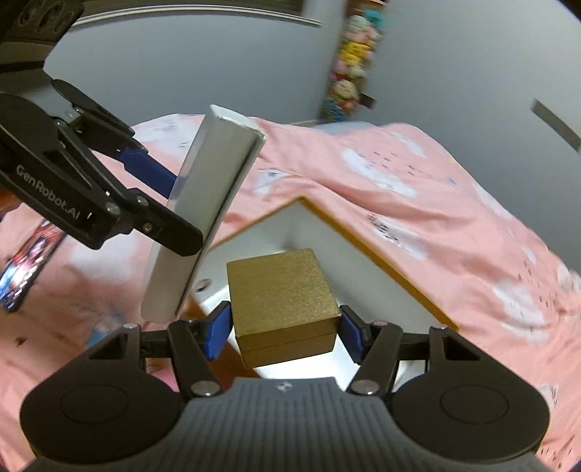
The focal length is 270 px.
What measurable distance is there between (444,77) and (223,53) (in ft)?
4.620

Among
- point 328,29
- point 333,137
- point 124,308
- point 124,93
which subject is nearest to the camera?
point 124,308

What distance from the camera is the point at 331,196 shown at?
0.528 meters

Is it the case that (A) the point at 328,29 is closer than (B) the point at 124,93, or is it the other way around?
(B) the point at 124,93

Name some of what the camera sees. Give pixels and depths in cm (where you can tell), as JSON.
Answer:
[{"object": "phone", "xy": [21, 268]}, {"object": "small gold box", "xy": [279, 290], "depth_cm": 14.2}, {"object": "white box", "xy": [203, 217], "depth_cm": 14.5}]

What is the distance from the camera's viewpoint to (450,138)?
1.515m

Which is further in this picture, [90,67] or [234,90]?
[234,90]

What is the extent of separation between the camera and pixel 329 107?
1905mm

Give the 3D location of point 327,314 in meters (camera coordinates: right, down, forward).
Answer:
(0.020, 0.033, 0.128)

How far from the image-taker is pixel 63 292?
246 mm

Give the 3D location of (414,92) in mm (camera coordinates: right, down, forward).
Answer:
(902, -1082, 1550)

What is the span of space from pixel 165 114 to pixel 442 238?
1400 millimetres

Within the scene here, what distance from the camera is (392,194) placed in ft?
1.839

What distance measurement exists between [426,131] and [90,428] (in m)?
2.079

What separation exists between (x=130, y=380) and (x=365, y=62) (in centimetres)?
214.6

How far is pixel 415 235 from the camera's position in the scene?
1.721 ft

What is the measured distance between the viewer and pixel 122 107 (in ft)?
3.386

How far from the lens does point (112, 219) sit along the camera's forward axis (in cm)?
8.9
